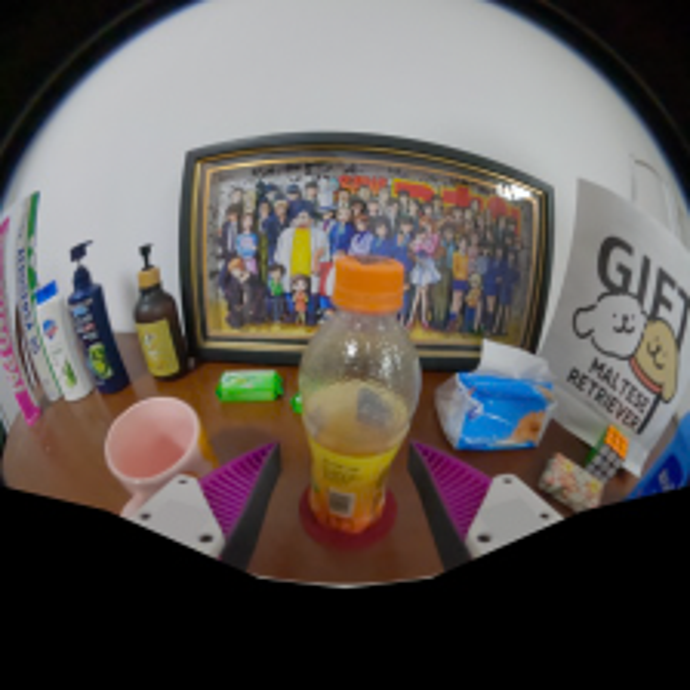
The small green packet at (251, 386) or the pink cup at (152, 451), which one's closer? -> the pink cup
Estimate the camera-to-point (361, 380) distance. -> 0.107 m
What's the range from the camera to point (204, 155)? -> 0.281 m
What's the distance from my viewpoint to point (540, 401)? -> 0.248 m
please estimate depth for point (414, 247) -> 0.365 m
